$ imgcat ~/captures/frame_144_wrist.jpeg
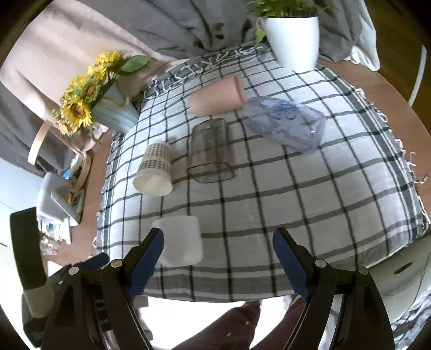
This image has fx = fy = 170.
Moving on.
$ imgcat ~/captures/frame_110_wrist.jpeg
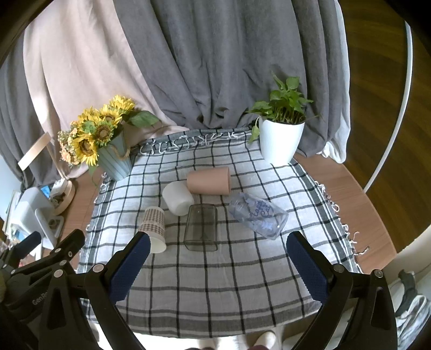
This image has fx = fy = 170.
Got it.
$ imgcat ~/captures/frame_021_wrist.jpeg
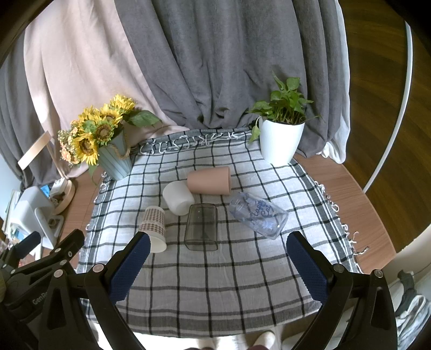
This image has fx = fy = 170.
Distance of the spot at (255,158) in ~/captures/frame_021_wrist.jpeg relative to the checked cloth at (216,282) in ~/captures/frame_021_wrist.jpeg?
39.5 centimetres
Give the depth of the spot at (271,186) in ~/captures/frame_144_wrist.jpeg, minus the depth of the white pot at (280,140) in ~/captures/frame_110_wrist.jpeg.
-19.3 centimetres
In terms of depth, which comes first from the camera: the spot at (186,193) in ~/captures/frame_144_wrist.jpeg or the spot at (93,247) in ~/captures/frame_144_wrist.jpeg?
The spot at (186,193) in ~/captures/frame_144_wrist.jpeg
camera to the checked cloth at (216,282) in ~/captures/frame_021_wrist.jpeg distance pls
28.7 centimetres
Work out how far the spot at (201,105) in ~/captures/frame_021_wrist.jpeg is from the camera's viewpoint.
52.7 centimetres
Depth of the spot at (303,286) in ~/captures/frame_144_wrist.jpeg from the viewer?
6.1 centimetres
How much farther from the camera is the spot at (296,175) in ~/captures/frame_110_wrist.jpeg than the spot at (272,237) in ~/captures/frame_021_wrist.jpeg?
14.9 centimetres
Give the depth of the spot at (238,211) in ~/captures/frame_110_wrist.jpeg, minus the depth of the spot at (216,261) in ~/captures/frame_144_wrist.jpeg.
12.3 centimetres
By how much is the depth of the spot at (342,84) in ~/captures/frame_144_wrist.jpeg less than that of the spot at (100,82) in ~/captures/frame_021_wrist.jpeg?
15.0 centimetres
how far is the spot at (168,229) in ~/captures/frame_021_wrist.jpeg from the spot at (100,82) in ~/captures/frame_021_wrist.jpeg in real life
55.0 centimetres
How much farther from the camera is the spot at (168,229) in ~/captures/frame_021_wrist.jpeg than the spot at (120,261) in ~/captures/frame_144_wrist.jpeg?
30.9 centimetres
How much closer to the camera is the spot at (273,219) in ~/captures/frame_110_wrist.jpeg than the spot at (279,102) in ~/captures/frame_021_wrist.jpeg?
9.0 centimetres
